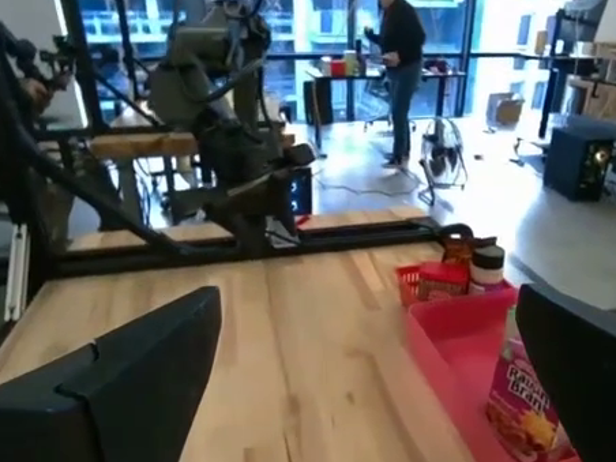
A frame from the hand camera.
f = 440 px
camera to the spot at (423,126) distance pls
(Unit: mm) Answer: Roughly 4158 millimetres.
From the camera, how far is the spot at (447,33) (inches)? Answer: Roughly 181.3 inches.
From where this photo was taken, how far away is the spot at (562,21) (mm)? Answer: Roughly 3737 millimetres.
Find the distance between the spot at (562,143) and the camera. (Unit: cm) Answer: Roughly 330.8 centimetres.
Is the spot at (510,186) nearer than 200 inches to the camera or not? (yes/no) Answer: Yes.
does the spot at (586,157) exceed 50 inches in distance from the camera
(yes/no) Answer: Yes.
